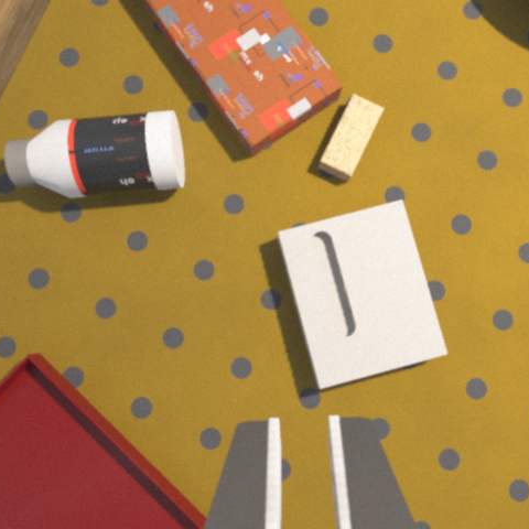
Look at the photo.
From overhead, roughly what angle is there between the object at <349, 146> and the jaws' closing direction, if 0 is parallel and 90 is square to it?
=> About 62°.
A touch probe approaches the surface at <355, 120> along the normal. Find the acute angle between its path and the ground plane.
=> About 90°.
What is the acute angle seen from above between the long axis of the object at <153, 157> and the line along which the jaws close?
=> About 3°.
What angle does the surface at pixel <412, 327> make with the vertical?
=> About 90°.
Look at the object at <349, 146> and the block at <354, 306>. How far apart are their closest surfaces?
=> About 2.5 centimeters.
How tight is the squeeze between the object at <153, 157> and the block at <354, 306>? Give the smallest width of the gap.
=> About 7.0 centimeters.
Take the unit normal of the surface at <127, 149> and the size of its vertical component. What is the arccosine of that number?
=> About 12°.
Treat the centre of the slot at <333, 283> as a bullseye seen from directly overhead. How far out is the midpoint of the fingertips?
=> About 5.9 centimeters.
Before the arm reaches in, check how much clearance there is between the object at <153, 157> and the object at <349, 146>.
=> About 9.3 centimeters.
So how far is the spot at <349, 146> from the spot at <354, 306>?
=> About 10.8 centimeters.
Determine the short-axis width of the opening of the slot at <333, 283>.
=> About 1.4 centimeters.
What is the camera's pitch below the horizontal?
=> About 84°.
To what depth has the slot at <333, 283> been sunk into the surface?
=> About 0.9 centimeters.
